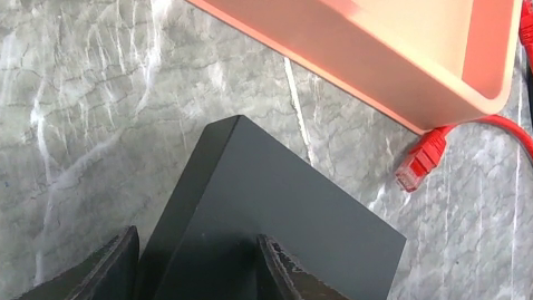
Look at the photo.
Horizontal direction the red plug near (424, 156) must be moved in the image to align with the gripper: left.
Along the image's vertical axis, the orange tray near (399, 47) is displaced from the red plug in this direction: up.
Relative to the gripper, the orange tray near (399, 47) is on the right.
